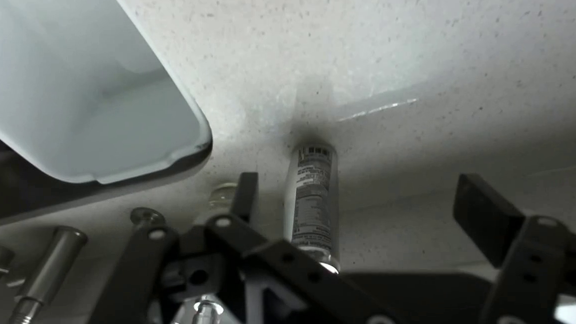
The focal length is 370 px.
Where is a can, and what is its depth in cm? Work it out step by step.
Pixel: (314, 198)
Endpoints: (283, 207), (337, 206)
Apparent span = √((337 − 283)² + (207 − 206)²) = 54 px
Actual span ≈ 5.7 cm
Distance from the camera = focal length × actual span ÷ apparent span = 370 × 5.7 ÷ 54 = 39.1 cm
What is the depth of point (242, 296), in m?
0.10
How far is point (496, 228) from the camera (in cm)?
12.8
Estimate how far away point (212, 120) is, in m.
0.43
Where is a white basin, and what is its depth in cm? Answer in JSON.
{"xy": [127, 128], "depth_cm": 58.7}
